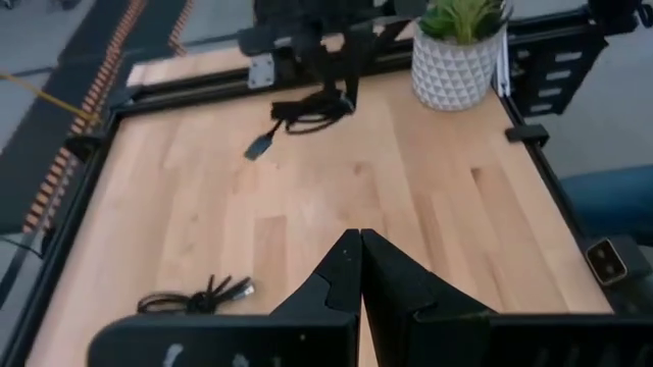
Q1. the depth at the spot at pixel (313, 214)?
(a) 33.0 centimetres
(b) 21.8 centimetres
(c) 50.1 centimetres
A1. c

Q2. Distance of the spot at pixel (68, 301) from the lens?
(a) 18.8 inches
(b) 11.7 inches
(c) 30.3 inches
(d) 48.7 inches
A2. a

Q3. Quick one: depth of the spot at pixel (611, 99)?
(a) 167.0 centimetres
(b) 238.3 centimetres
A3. a

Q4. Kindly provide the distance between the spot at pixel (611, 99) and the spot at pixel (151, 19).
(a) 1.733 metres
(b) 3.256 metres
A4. b

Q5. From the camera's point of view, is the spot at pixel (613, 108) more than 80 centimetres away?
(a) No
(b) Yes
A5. b

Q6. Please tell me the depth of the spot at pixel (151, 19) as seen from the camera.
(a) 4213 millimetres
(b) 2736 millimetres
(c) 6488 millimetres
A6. b

